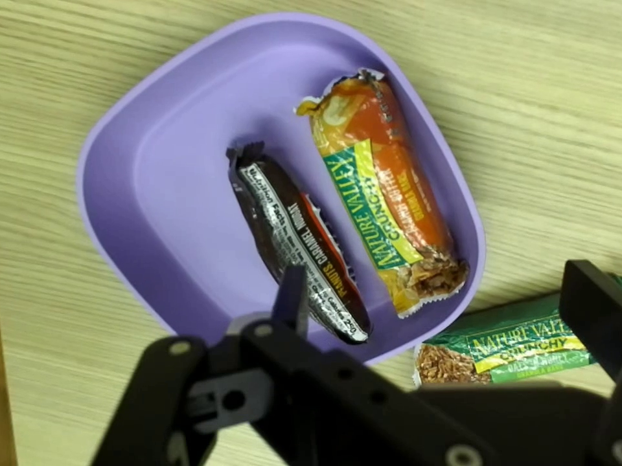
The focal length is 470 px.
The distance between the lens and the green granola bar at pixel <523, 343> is 25.1 cm.
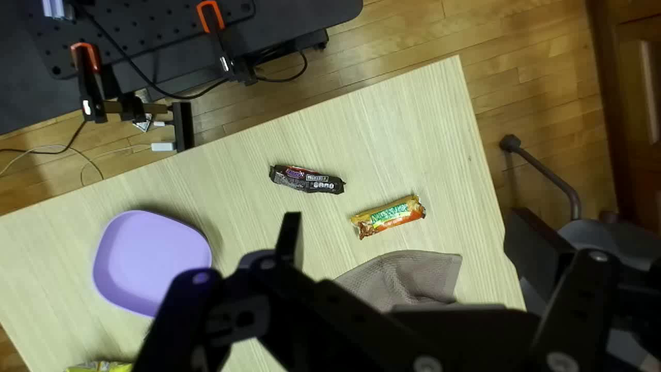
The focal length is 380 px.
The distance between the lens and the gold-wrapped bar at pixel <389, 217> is 64.9 cm.
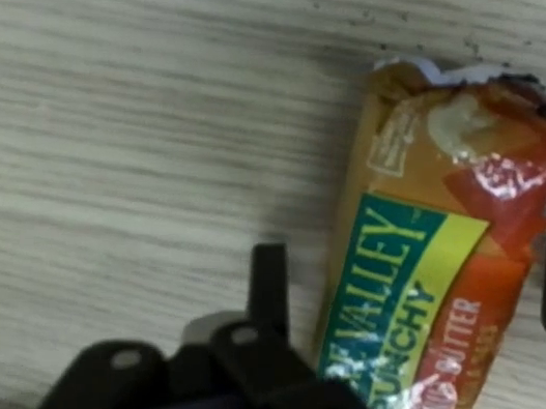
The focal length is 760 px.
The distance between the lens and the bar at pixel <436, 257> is 14.7 cm.
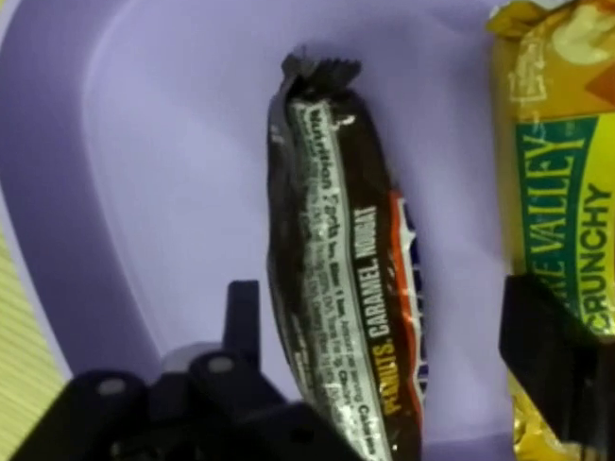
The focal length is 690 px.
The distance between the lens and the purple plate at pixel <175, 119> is 19.5 cm.
